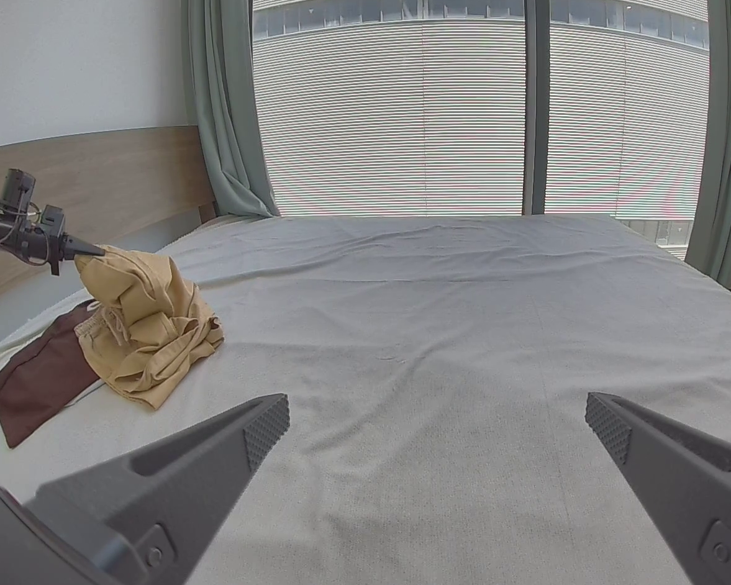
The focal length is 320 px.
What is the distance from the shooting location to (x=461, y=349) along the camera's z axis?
54.8 centimetres

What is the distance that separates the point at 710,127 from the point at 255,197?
223.2 cm

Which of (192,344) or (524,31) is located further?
(524,31)

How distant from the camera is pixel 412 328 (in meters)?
0.626

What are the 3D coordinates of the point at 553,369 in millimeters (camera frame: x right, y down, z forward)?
(290, 133, 454)

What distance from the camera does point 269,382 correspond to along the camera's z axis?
21.39 inches

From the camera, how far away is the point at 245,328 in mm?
691

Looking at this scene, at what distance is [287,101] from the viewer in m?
1.376

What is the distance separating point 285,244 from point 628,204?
1.562 meters

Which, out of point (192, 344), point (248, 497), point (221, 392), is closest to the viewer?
point (248, 497)

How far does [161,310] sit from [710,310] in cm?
116.0

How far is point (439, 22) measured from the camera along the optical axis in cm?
109.5

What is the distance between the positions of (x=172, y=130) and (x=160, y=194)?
29.8 centimetres

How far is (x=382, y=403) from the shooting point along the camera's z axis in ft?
1.539

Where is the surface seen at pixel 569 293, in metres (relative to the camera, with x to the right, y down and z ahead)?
(0.469, 0.016, 0.653)

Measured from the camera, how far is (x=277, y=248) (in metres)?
1.145

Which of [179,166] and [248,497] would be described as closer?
[248,497]

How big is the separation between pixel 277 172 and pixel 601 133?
157.4cm

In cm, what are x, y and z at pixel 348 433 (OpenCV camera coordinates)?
(-2.7, 19.0, 43.1)

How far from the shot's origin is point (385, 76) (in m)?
1.250

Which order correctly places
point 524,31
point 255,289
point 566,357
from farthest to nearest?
point 524,31, point 255,289, point 566,357

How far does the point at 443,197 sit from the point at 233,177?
3.327 ft
